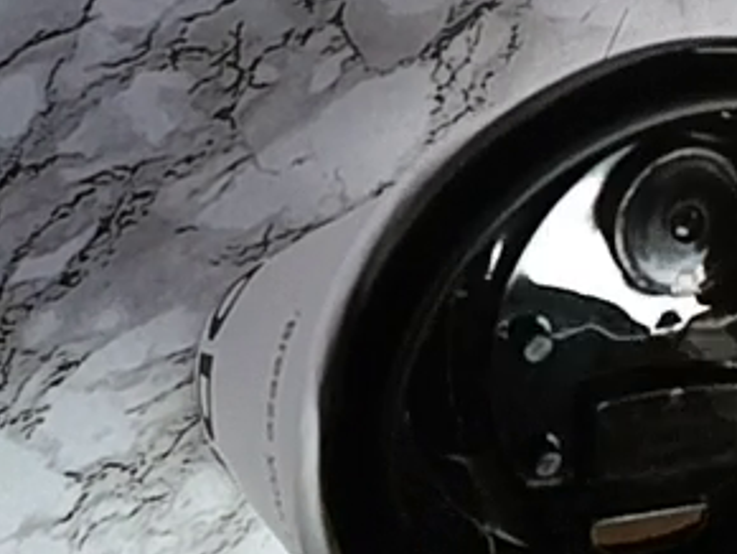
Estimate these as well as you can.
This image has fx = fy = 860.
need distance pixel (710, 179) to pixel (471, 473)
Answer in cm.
approx 4.5 centimeters
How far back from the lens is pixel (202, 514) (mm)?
Maybe 194 millimeters.
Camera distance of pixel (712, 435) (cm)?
Estimated at 10.7 centimeters.
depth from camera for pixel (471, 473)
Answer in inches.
Approximately 4.0 inches.
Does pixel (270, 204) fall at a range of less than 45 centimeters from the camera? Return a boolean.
True
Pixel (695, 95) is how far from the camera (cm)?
8.4 centimeters from the camera.
